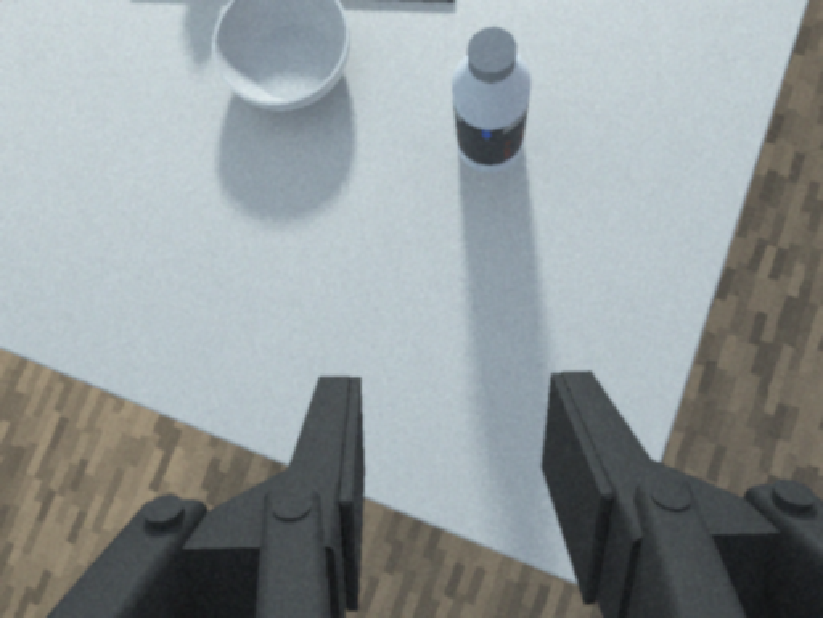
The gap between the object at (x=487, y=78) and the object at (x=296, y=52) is 9.9 cm.
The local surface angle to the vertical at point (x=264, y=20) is 44 degrees.
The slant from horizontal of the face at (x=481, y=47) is 0 degrees.
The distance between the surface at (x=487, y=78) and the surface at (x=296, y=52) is 22.3 cm.
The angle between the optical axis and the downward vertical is 11 degrees.
